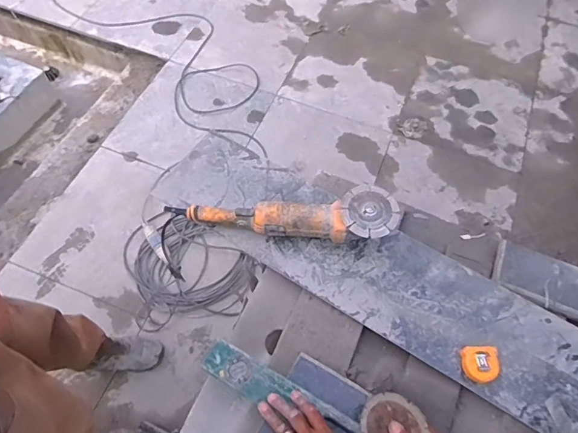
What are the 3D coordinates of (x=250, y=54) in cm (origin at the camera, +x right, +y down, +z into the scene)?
(-19.6, -83.9, 219.7)

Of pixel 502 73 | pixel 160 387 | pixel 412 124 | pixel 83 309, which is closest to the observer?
pixel 160 387

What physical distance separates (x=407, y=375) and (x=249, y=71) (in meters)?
1.771

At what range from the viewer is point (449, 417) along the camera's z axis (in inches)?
28.45

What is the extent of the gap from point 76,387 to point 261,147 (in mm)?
1159

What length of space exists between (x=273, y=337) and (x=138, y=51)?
194.0cm

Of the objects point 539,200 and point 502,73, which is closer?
point 539,200

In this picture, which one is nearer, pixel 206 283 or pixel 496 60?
pixel 206 283

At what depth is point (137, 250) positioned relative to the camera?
165.1 cm

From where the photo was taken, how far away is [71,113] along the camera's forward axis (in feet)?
7.640

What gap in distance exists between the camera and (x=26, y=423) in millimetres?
749

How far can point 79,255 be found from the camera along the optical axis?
166.9cm

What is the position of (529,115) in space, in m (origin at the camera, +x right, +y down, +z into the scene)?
(1.212, -0.511, 2.093)

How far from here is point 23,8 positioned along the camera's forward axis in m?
2.312

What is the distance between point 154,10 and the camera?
2326mm

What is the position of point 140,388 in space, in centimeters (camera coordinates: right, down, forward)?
(-49.8, 58.0, 143.8)

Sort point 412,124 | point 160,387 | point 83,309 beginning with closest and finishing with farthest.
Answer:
point 160,387, point 83,309, point 412,124

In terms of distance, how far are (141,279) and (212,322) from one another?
31.4cm

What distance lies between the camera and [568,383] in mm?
729

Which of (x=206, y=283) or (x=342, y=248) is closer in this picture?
(x=342, y=248)

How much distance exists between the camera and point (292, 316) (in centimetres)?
79.4

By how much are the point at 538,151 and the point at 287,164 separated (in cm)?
119.6

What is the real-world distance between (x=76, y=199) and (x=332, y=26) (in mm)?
1563
